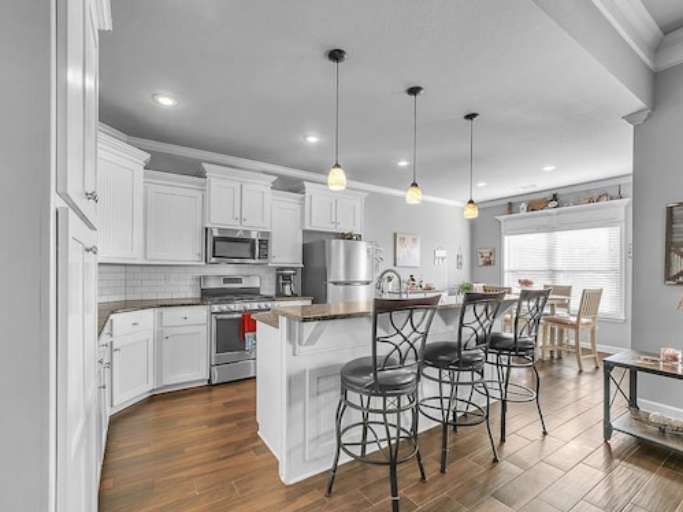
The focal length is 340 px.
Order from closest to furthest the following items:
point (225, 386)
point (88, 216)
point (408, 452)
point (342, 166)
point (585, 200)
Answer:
point (88, 216) → point (408, 452) → point (225, 386) → point (342, 166) → point (585, 200)

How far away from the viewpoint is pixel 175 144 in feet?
13.1

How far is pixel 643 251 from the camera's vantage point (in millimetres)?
3028

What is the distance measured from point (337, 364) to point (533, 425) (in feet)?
5.83

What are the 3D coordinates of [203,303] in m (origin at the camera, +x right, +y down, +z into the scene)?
(-1.47, 0.51, 3.60)

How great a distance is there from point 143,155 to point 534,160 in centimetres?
470

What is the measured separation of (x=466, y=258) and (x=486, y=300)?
17.9 feet

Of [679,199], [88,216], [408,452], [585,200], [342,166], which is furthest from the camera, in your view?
[585,200]

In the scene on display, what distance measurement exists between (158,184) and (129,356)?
5.90ft

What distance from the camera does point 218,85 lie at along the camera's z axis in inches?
110

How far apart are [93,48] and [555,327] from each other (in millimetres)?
5714

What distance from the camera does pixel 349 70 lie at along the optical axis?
2594 millimetres

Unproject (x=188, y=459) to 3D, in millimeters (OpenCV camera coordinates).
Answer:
(-1000, 1327, 2157)

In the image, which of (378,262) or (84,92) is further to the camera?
(378,262)

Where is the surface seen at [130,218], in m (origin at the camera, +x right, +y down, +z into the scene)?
(-2.09, -0.36, 3.36)

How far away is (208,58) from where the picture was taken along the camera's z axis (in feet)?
7.98

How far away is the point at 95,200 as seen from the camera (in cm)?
115

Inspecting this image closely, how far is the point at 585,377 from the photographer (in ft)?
13.1

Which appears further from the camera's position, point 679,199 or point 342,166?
point 342,166

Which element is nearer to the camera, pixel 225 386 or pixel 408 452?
pixel 408 452

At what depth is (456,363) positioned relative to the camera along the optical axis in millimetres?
2187

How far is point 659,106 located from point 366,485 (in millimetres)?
3762

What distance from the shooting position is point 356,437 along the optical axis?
227cm
